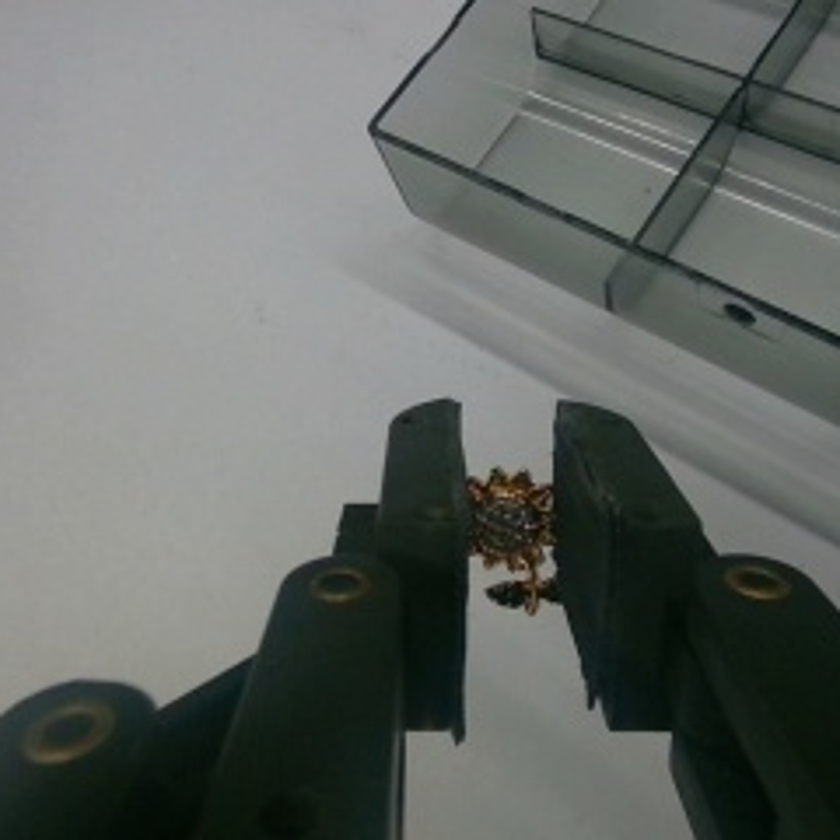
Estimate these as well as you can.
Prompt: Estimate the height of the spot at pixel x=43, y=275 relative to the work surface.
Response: 0.000 meters

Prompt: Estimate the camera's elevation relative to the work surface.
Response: 0.173 meters

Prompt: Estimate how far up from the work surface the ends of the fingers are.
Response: 0.067 meters

